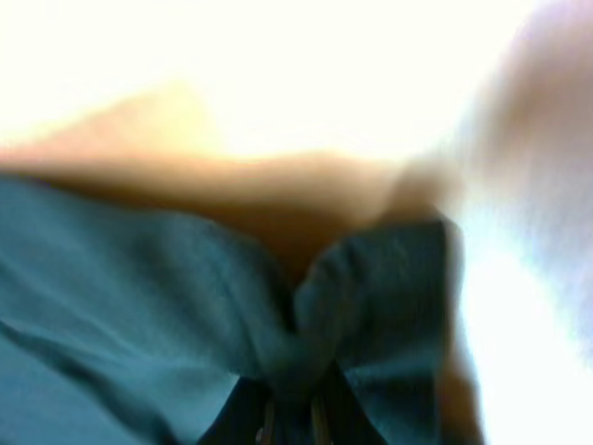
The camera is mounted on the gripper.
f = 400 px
How far must the arm move sideways so the gripper is aligned with the dark cloth at (110, 325)? Report lengths in centimeters. Round it. Answer: 8 cm to the left
How far in the gripper's pointing direction does the dark cloth at (110, 325) lie beyond the fingertips? Report lengths in centimeters. Round it. Answer: 7 cm
